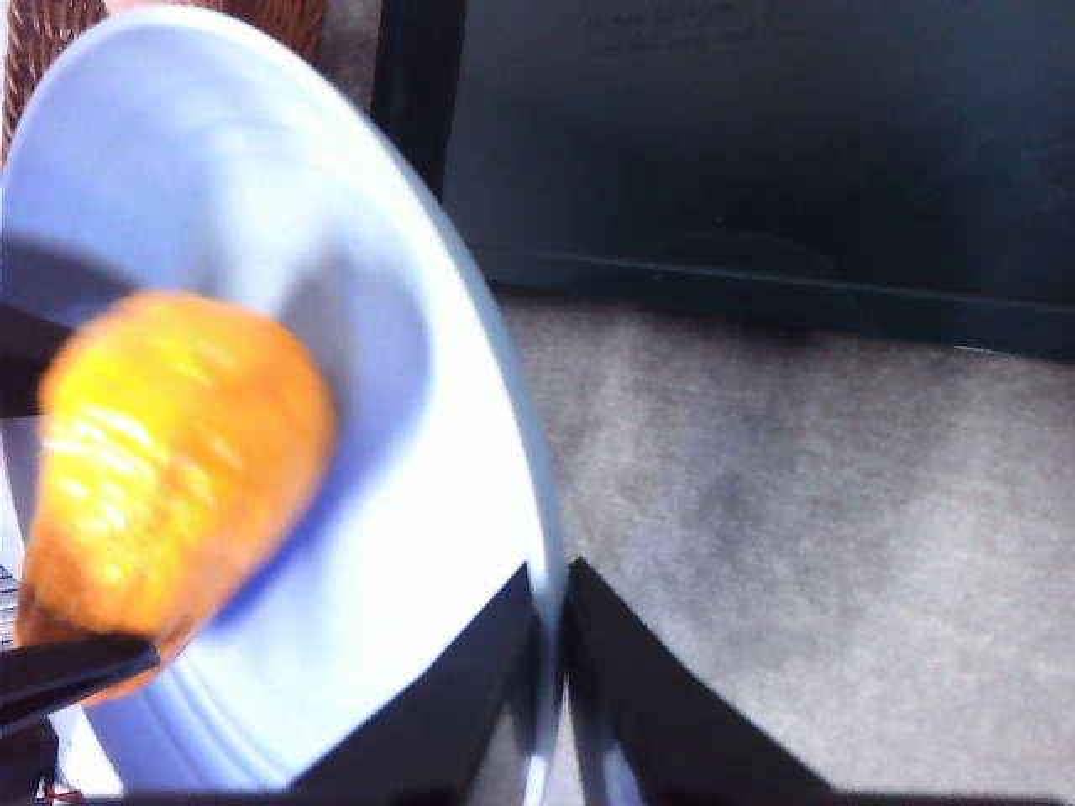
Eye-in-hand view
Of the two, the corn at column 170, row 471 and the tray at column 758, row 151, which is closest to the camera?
The corn.

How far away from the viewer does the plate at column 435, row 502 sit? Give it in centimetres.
13.2 centimetres.

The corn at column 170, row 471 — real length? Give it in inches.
2.6 inches.

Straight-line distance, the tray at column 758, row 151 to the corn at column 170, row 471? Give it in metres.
0.145 metres.

